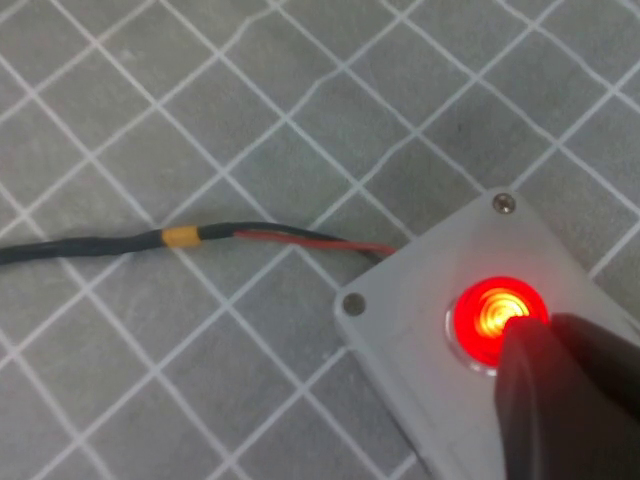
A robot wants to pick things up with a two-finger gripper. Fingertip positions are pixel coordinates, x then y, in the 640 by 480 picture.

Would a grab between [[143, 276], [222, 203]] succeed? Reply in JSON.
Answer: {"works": false, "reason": "slips"}

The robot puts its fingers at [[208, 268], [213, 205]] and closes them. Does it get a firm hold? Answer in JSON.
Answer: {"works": true}

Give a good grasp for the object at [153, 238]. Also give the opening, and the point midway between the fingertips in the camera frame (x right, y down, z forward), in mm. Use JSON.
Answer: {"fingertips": [[203, 210], [209, 263]], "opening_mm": 26, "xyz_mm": [-48, -4, 273]}

